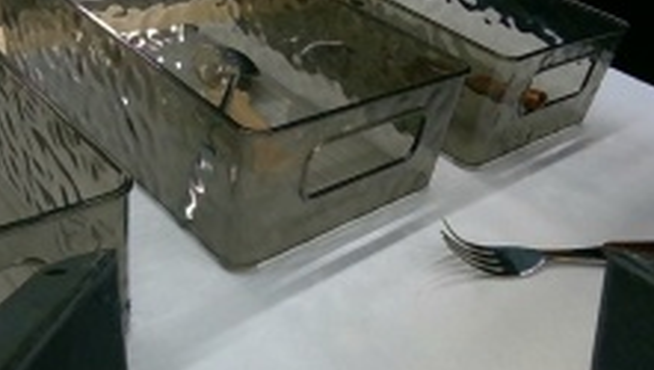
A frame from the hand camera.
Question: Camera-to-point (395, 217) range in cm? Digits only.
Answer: 35.8

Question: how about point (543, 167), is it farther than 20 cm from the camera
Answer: Yep.

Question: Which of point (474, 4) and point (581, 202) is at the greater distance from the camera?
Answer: point (474, 4)

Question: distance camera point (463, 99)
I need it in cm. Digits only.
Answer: 40.0

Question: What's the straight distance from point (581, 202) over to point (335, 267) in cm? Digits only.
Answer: 18.1

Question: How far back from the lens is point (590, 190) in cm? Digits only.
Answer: 42.0

